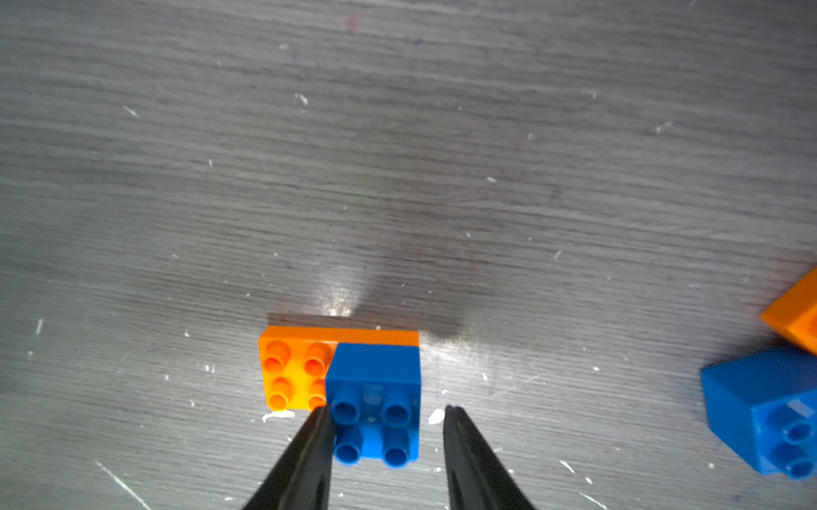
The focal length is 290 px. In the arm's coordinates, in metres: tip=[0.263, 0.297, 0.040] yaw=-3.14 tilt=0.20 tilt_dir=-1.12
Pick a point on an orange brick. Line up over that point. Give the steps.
Orange brick: pixel (296, 351)
Where the gripper would land: (400, 419)
Offset right in the image ≈ -0.041 m
Offset up in the image ≈ 0.012 m
Image right, in the arm's axes = (cos(yaw), sin(yaw)) = (cos(-3.14), sin(-3.14)) = (-1.000, -0.002)
Image up, in the arm's axes = (-sin(yaw), cos(yaw)) = (0.002, -1.000)
Move = offset right × image right + offset up × image up = -0.041 × (-1.000, -0.002) + 0.012 × (0.002, -1.000) = (0.041, -0.012) m
Target = tip + move = (0.263, 0.297) + (0.041, -0.012) = (0.304, 0.285) m
Length of the move = √(0.041² + (-0.012)²) = 0.043 m
Lined up to begin with (within 0.02 m)? 0.043 ≥ 0.02, so no
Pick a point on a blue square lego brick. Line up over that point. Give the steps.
Blue square lego brick: pixel (372, 376)
Where the gripper would land: (400, 419)
Offset right in the image ≈ -0.008 m
Offset up in the image ≈ 0.017 m
Image right, in the arm's axes = (cos(yaw), sin(yaw)) = (cos(-3.14), sin(-3.14)) = (-1.000, -0.002)
Image up, in the arm's axes = (-sin(yaw), cos(yaw)) = (0.002, -1.000)
Move = offset right × image right + offset up × image up = -0.008 × (-1.000, -0.002) + 0.017 × (0.002, -1.000) = (0.008, -0.017) m
Target = tip + move = (0.263, 0.297) + (0.008, -0.017) = (0.271, 0.280) m
Length of the move = √(0.008² + (-0.017)²) = 0.019 m
Lined up to begin with (within 0.02 m)? 0.019 < 0.02, so yes
